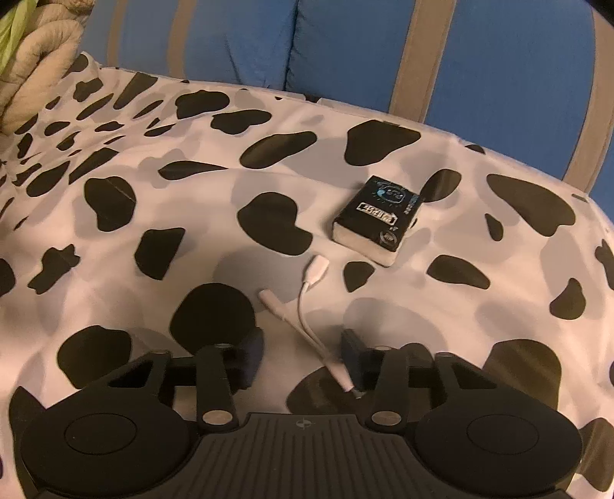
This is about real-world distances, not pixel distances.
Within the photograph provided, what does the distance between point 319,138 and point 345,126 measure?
1.54 inches

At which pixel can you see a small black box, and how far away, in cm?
(378, 221), 19.9 cm

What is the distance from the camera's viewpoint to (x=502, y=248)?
0.635 ft

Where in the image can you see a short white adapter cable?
(314,272)

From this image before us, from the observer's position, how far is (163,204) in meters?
0.228

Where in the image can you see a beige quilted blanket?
[35, 69]

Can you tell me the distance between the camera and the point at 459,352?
5.90 inches

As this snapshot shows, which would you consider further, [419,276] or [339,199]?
[339,199]

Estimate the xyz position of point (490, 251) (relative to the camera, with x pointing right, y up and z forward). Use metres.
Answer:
(0.150, 0.013, 0.195)

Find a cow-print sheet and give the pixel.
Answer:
(154, 192)

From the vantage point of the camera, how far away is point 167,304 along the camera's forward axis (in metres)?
0.174

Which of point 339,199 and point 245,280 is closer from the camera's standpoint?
point 245,280

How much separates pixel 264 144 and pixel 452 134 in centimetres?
21.0

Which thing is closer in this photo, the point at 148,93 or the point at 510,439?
the point at 510,439

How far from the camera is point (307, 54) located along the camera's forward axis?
30.5 cm

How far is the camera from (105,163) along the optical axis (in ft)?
0.814

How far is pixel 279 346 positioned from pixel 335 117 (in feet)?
0.903

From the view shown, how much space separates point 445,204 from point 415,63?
16.8 cm

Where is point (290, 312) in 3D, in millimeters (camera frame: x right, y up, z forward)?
(-7, -27, 174)

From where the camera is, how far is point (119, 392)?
0.059 meters

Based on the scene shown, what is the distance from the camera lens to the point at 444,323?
16.5 cm
